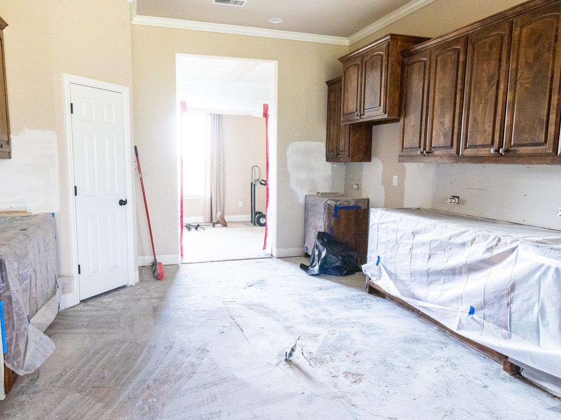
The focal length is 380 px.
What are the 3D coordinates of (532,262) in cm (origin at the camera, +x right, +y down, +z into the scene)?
(150, 32, 242)

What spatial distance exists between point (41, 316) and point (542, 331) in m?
3.28

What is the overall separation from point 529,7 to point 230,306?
10.7ft

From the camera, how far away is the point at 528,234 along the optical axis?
106 inches

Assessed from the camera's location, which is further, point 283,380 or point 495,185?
point 495,185

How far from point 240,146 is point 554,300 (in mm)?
7241

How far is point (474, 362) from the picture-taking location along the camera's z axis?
2.78 meters

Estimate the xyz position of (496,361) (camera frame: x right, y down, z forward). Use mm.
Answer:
(1475, 1053, 2758)

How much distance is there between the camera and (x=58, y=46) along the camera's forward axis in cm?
328

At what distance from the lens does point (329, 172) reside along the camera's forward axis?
5.60 m

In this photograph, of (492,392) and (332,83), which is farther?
(332,83)

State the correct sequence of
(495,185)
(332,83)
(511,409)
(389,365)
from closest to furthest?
(511,409)
(389,365)
(495,185)
(332,83)

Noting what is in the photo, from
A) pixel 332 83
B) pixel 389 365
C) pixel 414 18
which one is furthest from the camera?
pixel 332 83

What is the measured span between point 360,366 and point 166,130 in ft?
11.5

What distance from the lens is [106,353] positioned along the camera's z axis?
8.75 ft

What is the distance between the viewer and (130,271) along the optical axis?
414cm

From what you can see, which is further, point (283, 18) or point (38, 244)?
point (283, 18)

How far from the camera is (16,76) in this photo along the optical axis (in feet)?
10.4

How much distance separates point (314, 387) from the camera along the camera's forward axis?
93.7 inches

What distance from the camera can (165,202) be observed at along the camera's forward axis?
4840 mm

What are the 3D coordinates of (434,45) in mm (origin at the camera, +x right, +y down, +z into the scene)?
(1326, -1438, 3471)

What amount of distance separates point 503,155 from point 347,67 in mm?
2297

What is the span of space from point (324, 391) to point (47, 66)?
3.43 meters
